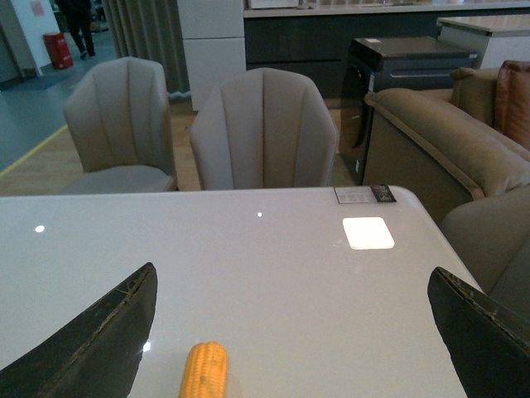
### Tell me the gap between the fingertips and the corn.
roughly 0.320 m

